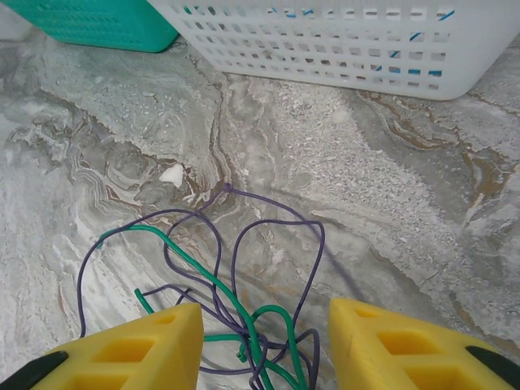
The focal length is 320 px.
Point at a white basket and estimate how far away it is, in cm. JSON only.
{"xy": [428, 49], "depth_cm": 15.2}
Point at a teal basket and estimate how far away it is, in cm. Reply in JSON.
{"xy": [127, 24], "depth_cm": 28.0}
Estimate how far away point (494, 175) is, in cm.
16.8
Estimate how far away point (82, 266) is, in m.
0.218
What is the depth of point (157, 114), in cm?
27.5
